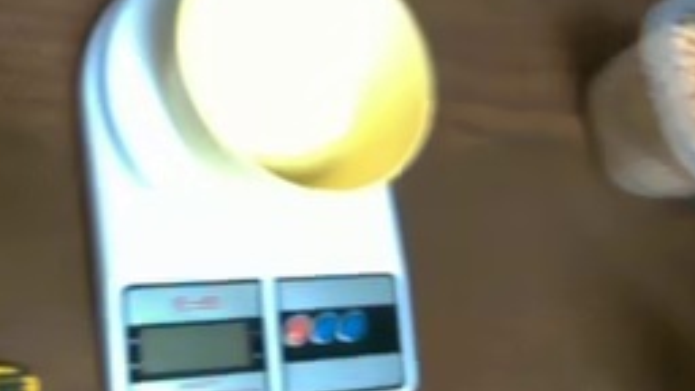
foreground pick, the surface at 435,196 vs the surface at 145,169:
the surface at 145,169
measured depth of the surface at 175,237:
38.1 cm
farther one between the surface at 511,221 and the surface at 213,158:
the surface at 511,221
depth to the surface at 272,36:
41.1 cm
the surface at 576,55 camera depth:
59.5 cm
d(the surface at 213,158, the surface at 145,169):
3.4 cm
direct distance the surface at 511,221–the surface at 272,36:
18.8 cm
